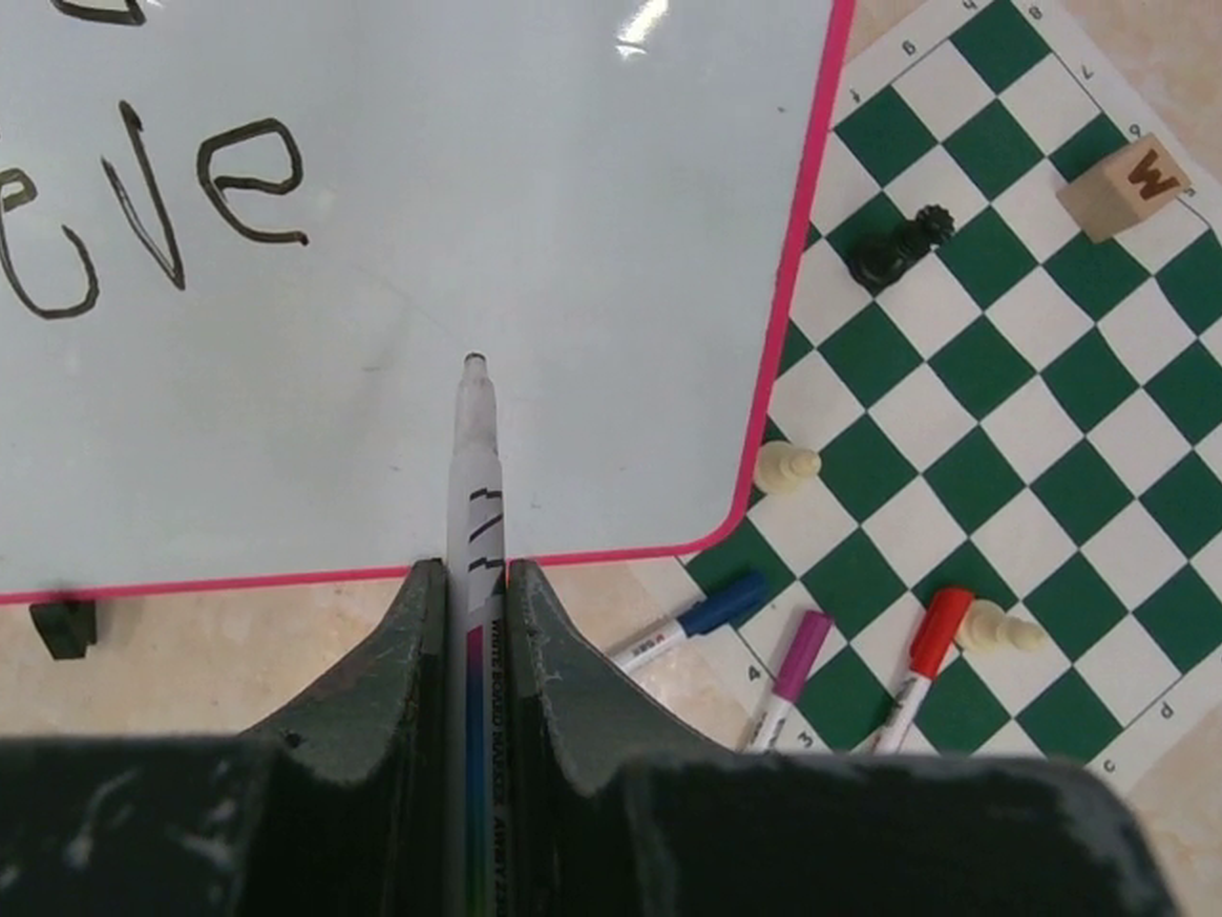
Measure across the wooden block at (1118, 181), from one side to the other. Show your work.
Physical size ≈ 3.2 cm
Opposite edges: (1103, 159), (1144, 219)
Size in the image = √((1144 - 1103)² + (219 - 159)²) = 73 px
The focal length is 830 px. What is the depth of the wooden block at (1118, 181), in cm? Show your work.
Depth = focal length × physical size / size in the image = 830 × 3.2 / 73 = 36.4 cm
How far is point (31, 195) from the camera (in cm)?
22.9
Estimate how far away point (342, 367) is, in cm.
27.3
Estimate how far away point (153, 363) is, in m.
0.268
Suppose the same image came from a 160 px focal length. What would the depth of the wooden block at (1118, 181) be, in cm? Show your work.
Depth = focal length × physical size / size in the image = 160 × 3.2 / 73 = 7.0 cm
